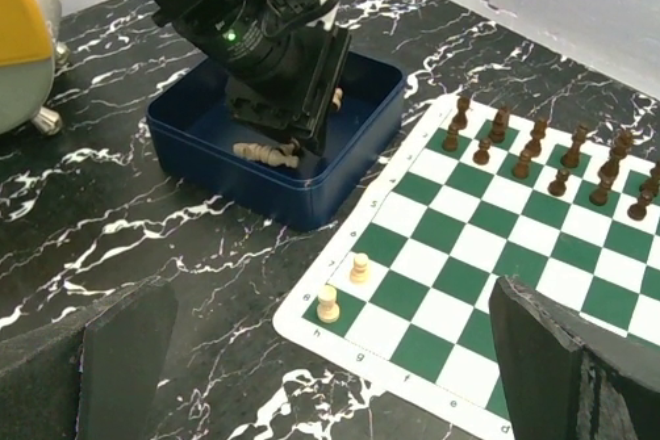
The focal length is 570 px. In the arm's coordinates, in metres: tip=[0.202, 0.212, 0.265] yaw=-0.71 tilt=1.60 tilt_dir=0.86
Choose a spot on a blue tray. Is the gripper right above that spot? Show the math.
Blue tray: at (297, 196)
Where the gripper would land: below the picture
Gap right in the picture ≈ -0.036 m
Gap up in the picture ≈ 0.235 m
Picture right, in the arm's axes = (cos(yaw), sin(yaw)) = (cos(-0.71), sin(-0.71)) = (0.758, -0.652)
Picture up, in the arm's axes = (-sin(yaw), cos(yaw)) = (0.652, 0.758)
Move = gap right × picture right + gap up × picture up = -0.036 × (0.758, -0.652) + 0.235 × (0.652, 0.758) = (0.126, 0.202) m
New position = tip + move = (0.202, 0.212) + (0.126, 0.202) = (0.328, 0.414) m
Length of the move = √(0.126² + 0.202²) = 0.238 m
Lined up (within 0.02 m)? 0.238 ≥ 0.02, so no
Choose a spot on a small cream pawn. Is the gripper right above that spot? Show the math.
Small cream pawn: at (328, 296)
Where the gripper would land: below the picture
Gap right in the picture ≈ -0.011 m
Gap up in the picture ≈ 0.149 m
Picture right, in the arm's axes = (cos(yaw), sin(yaw)) = (cos(-0.71), sin(-0.71)) = (0.758, -0.652)
Picture up, in the arm's axes = (-sin(yaw), cos(yaw)) = (0.652, 0.758)
Move = gap right × picture right + gap up × picture up = -0.011 × (0.758, -0.652) + 0.149 × (0.652, 0.758) = (0.089, 0.120) m
New position = tip + move = (0.202, 0.212) + (0.089, 0.120) = (0.291, 0.332) m
Length of the move = √(0.089² + 0.120²) = 0.149 m
Lined up (within 0.02 m)? 0.149 ≥ 0.02, so no
